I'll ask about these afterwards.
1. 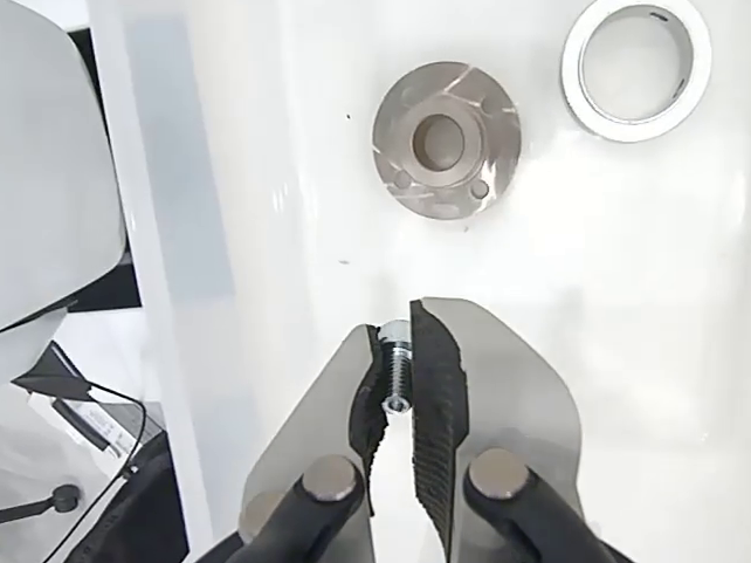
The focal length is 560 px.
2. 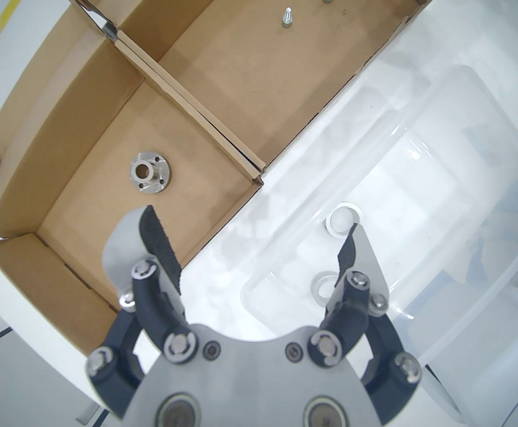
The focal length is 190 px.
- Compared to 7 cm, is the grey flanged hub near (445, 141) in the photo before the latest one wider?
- no
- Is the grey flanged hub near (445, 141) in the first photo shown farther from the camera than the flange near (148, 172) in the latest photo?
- no
